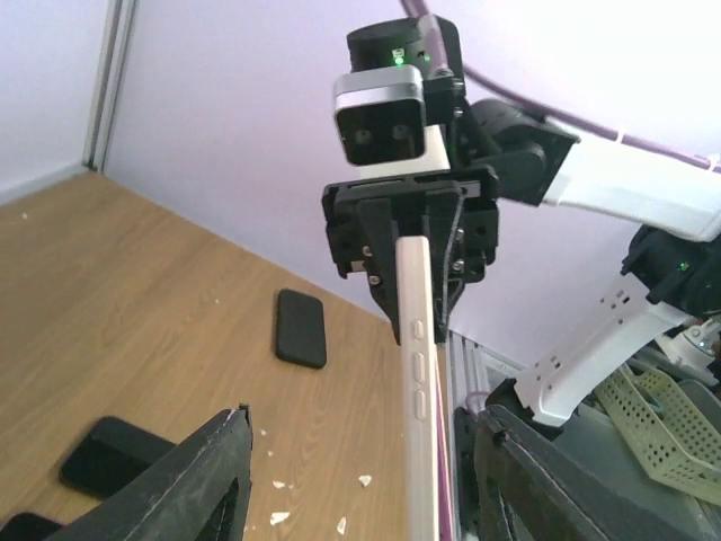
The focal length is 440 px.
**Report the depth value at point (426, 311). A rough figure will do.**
The depth of point (426, 311) is 0.16 m.

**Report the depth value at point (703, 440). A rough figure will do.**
The depth of point (703, 440) is 0.90 m.

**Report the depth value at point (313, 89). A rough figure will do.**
The depth of point (313, 89) is 0.69 m.

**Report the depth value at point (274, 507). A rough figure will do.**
The depth of point (274, 507) is 0.44 m.

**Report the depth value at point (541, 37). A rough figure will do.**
The depth of point (541, 37) is 0.62 m.

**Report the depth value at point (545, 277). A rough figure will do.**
The depth of point (545, 277) is 0.80 m.

